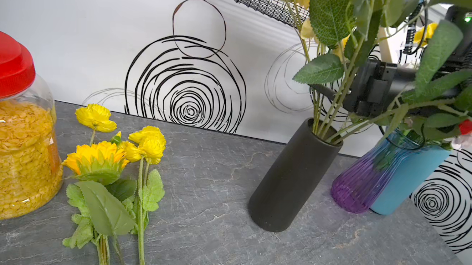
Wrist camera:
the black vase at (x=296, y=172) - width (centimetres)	8
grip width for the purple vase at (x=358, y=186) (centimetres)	8
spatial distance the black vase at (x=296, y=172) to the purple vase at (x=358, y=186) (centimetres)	29
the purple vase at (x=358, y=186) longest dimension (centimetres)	21
